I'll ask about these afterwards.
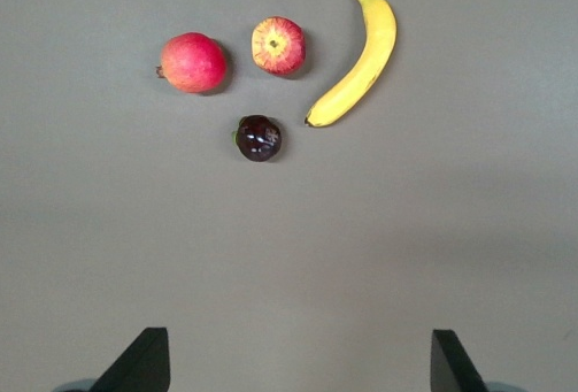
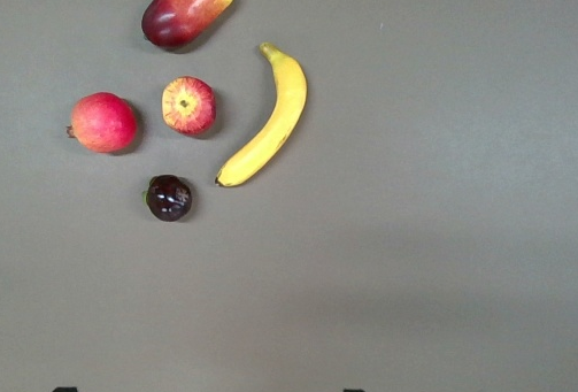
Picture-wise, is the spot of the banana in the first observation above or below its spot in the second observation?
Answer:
above
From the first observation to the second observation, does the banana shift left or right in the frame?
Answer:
left
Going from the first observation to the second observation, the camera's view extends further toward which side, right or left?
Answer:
right
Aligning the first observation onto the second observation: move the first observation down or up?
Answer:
down
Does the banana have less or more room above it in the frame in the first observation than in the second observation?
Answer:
less
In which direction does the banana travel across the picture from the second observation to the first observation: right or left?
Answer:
right
